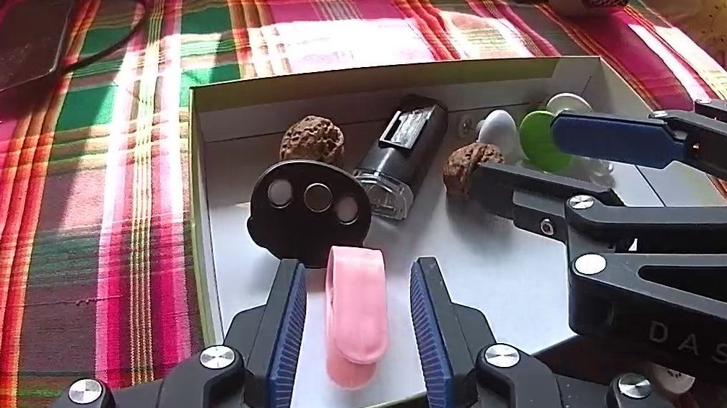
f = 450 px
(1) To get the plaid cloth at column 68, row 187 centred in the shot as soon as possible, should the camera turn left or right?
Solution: left
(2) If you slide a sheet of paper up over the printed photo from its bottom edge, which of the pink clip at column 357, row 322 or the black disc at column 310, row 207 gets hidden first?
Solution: the pink clip
